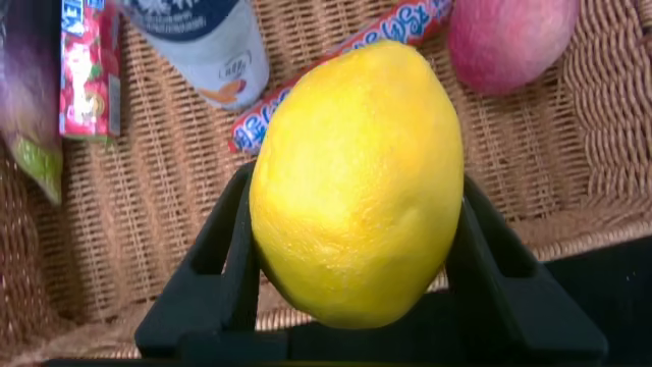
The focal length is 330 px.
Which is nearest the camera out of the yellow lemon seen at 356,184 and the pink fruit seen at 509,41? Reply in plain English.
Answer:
The yellow lemon is in front.
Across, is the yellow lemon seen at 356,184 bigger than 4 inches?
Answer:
no
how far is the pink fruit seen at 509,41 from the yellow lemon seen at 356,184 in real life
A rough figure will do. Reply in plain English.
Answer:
Close to 6 inches.
